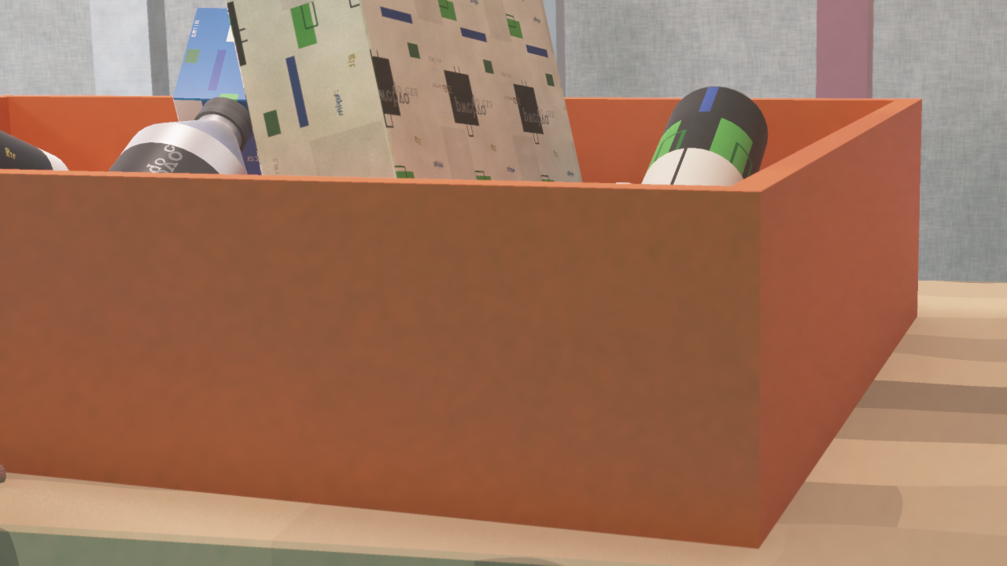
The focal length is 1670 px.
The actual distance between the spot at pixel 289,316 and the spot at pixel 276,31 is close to 13.0 centimetres.
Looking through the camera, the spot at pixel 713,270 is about 54.5 centimetres away.
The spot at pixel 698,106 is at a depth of 85.3 centimetres.
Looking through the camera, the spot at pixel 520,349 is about 57.5 centimetres away.
